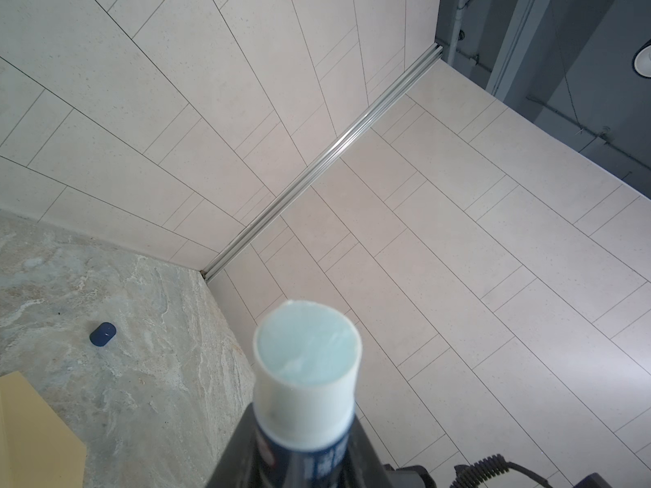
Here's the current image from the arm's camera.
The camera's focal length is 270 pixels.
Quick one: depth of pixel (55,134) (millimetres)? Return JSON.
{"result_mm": 395}
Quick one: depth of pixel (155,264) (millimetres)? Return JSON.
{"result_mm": 641}
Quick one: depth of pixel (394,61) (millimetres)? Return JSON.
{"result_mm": 809}
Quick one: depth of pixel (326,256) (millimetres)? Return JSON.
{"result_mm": 806}
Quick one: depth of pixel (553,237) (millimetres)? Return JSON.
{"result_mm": 699}
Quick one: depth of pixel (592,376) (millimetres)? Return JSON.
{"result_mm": 614}
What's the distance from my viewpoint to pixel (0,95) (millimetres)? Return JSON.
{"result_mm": 330}
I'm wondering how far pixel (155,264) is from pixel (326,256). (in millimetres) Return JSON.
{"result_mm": 460}
